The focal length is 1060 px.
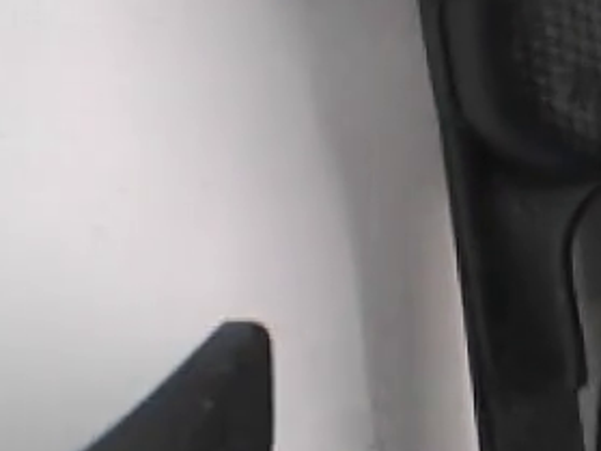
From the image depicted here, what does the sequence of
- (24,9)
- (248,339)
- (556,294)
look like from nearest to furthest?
1. (248,339)
2. (556,294)
3. (24,9)

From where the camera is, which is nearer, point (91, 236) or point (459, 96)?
point (459, 96)

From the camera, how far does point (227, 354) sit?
0.354 feet

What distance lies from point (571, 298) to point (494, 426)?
0.020 metres

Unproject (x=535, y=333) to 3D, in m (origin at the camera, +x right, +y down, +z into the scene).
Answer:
(0.031, 0.014, 0.137)

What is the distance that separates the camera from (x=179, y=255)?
17.3cm

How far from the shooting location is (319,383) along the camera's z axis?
0.580 feet

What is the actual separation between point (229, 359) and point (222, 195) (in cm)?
6.7

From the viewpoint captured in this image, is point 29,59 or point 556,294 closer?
point 556,294

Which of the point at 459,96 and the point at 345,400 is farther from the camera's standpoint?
the point at 345,400

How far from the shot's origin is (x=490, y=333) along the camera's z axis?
137 millimetres

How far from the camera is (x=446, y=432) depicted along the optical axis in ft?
0.585

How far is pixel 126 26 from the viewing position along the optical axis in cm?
16.7

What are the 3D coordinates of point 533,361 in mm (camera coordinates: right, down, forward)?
(31, 18, 138)

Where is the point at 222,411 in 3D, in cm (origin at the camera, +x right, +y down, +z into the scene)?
(-0.7, 1.7, 9.9)

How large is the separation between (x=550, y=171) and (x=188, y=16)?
0.231 ft

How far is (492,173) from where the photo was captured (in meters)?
0.132

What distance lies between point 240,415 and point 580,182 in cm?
5.6

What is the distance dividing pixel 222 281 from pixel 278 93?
0.031 meters

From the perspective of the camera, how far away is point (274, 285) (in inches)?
6.85

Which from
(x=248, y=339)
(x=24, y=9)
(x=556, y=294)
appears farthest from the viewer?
(x=24, y=9)

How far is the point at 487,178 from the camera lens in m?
0.133

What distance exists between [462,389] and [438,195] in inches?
1.30
